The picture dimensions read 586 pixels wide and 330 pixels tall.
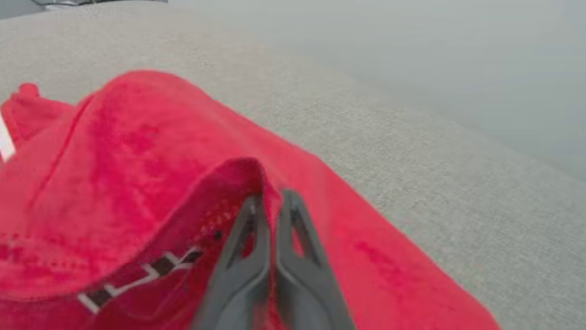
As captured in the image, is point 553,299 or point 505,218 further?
point 505,218

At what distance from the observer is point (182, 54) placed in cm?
39.5

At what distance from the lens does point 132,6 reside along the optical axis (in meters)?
0.509

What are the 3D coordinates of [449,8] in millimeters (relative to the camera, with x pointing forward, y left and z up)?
(599, -217, 220)

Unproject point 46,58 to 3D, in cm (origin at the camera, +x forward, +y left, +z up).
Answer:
(35.7, 22.0, 9.4)

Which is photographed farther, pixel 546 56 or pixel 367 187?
pixel 546 56

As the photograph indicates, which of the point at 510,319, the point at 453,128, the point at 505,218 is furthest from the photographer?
the point at 453,128

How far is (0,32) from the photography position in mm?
404

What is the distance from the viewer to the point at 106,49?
384 mm

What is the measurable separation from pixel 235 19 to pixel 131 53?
0.539 metres

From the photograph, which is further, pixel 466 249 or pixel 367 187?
pixel 367 187

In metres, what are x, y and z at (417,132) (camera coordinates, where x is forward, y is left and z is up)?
(0.337, -0.097, 0.025)

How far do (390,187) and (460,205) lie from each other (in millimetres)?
43

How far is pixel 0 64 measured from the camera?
34.2 cm

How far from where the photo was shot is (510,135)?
0.616 metres

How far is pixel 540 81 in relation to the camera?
56.2 cm

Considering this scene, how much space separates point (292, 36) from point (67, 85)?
21.38 inches

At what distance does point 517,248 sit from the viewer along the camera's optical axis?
0.781 ft

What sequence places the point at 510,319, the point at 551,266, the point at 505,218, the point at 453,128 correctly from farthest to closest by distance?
1. the point at 453,128
2. the point at 505,218
3. the point at 551,266
4. the point at 510,319

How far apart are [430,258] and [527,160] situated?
0.584 ft

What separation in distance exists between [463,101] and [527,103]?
8.6 centimetres

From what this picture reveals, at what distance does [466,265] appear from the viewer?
0.222 meters

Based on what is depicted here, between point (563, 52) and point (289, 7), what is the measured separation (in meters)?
0.446
